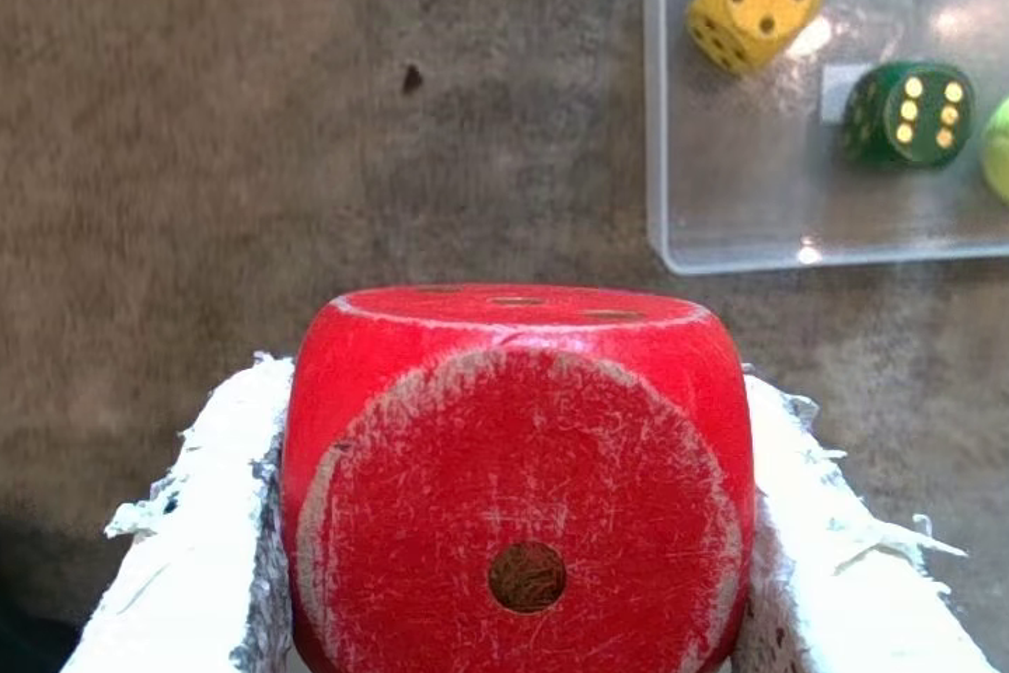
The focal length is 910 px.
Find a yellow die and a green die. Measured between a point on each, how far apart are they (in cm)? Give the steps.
Yellow die: at (758, 2), depth ~ 45.6 cm
Green die: at (907, 114), depth ~ 46.5 cm
Offset across the image ~ 9.7 cm
Depth offset = 46.5 - 45.6 = 0.9 cm
Total distance = sqrt(offset across the image**2 + depth offset**2) = sqrt(9.7**2 + 0.9**2) = 9.7 cm
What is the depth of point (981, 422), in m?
0.552
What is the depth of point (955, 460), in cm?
55.7
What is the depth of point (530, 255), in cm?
53.8
